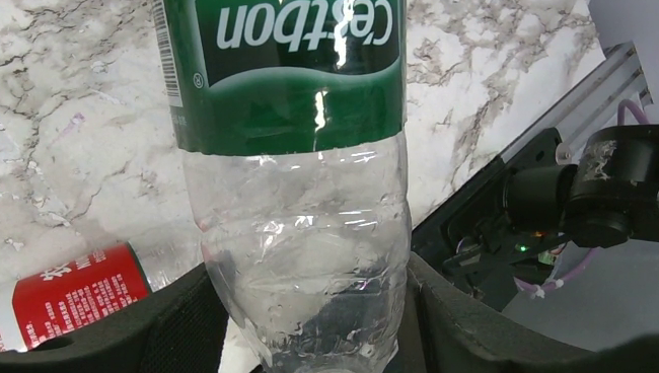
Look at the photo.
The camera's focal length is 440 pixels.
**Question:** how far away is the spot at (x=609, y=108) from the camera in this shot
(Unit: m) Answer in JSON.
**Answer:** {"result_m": 0.543}

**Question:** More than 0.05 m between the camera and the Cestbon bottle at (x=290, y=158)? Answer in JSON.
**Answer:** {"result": true}

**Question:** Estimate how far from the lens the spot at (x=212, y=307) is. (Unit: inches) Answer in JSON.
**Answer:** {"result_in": 4.8}

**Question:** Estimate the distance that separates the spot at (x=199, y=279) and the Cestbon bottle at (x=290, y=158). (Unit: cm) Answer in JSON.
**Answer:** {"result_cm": 4.6}

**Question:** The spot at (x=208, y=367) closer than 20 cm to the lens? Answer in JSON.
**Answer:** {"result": true}

